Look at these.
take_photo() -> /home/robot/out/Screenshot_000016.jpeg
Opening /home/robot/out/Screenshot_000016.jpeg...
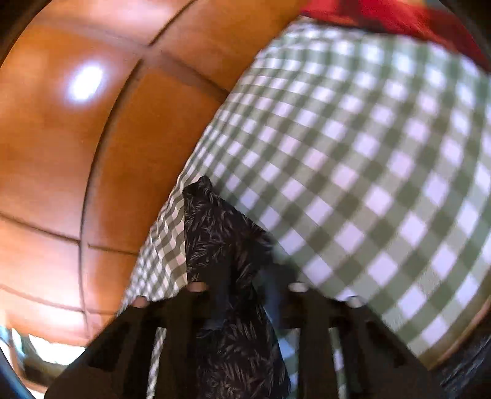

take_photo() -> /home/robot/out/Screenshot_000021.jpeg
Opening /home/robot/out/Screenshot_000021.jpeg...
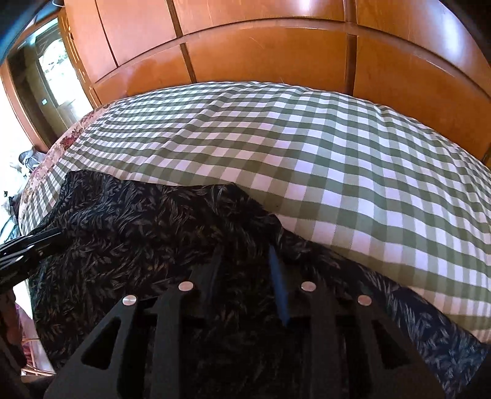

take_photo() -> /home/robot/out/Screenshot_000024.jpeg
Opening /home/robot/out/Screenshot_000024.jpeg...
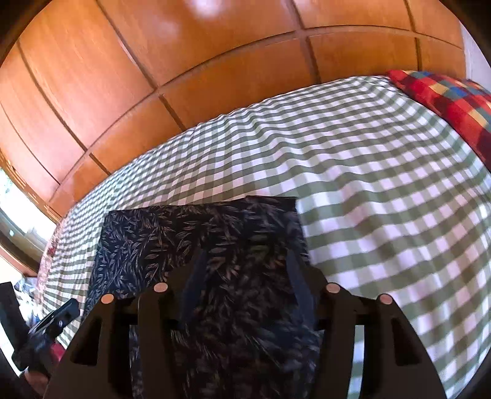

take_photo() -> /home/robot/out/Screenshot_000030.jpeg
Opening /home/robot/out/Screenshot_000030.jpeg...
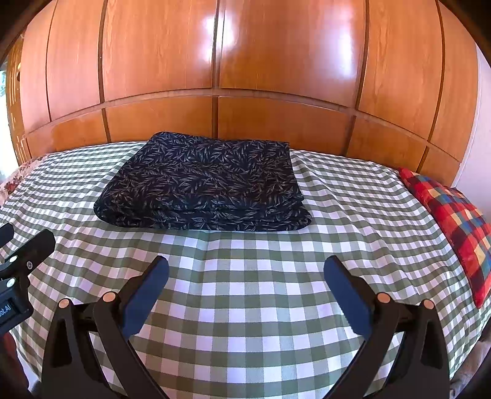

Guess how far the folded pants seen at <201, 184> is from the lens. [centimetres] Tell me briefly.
Roughly 24.5 centimeters.
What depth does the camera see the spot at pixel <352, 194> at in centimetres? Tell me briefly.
About 33.8 centimeters.
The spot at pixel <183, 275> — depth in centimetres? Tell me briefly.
The camera is 18.8 centimeters from the spot at pixel <183, 275>.
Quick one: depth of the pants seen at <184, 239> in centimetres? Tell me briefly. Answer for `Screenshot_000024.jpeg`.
That's 16.9 centimeters.
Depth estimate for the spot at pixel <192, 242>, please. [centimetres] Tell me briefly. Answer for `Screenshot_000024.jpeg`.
The depth is 16.5 centimeters.
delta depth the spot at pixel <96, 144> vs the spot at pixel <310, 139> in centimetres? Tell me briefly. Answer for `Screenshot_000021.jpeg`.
Depth difference is 14.2 centimeters.
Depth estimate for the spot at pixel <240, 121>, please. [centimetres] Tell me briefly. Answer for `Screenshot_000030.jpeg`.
Roughly 48.9 centimeters.
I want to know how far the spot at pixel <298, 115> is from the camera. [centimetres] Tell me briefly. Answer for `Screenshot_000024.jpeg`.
Roughly 27.6 centimeters from the viewpoint.
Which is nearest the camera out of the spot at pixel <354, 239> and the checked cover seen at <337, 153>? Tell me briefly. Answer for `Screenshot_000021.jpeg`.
The spot at pixel <354, 239>, it seems.
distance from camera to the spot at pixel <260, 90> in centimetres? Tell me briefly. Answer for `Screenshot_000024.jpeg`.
About 39.1 centimeters.
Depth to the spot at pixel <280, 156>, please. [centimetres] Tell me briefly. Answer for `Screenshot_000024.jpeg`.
It's roughly 23.5 centimeters from the lens.
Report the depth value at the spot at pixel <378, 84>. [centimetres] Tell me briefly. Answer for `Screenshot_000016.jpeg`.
It's roughly 9.4 centimeters from the lens.
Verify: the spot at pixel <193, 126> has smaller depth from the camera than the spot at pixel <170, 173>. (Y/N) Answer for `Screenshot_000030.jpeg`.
N.
